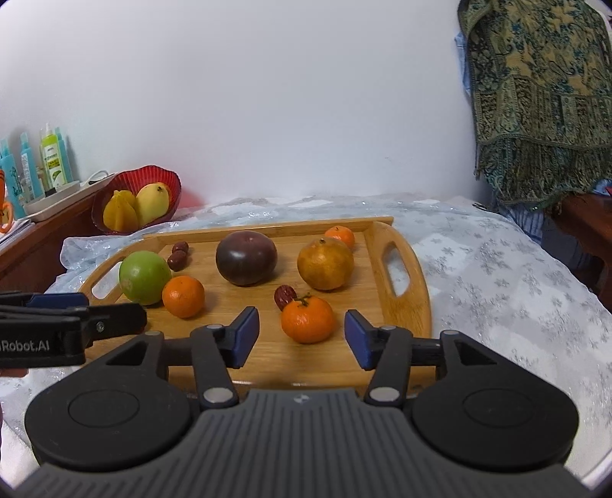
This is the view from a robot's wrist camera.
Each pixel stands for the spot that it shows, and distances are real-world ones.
* **point-to-point distance the spot at pixel x=321, y=280–the spot at pixel x=95, y=261:** 0.408 metres.
* **distance camera to the spot at pixel x=375, y=265:** 0.300 metres.
* **sensor-to-spot at pixel x=498, y=75 distance:** 0.459 metres.
* **camera range to the spot at pixel x=321, y=280:** 0.257 metres.
* **closest to lens, the spot at pixel x=126, y=179 or the spot at pixel x=95, y=261:** The spot at pixel x=95, y=261.
* **farther of the spot at pixel x=358, y=345 and the spot at pixel x=163, y=21:** The spot at pixel x=163, y=21.
* **line length the spot at pixel x=358, y=345 to the spot at pixel x=498, y=75:** 0.704 metres.
